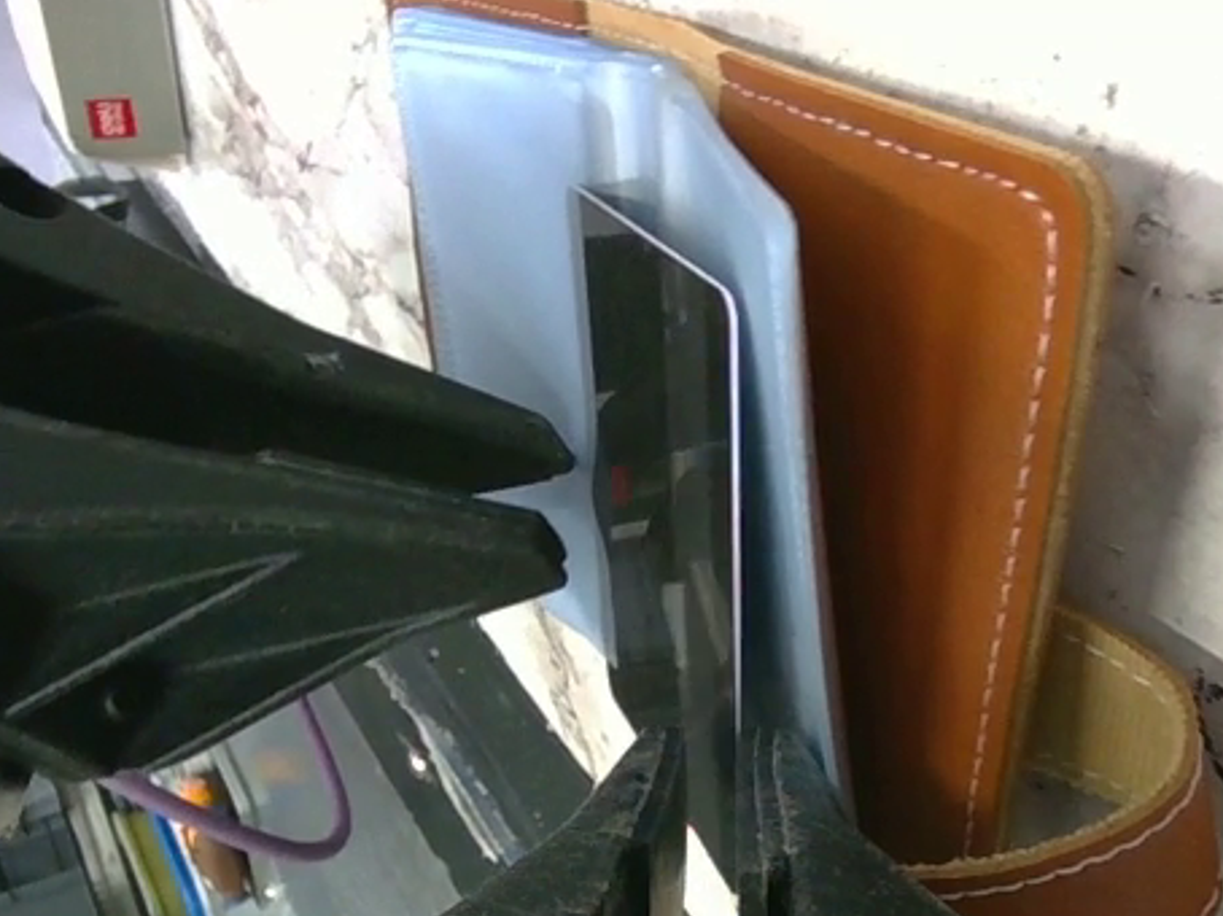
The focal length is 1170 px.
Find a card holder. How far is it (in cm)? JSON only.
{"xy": [949, 216], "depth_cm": 10.4}
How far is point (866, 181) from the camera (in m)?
0.112
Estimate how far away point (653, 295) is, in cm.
14.0
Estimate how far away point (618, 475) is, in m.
0.161
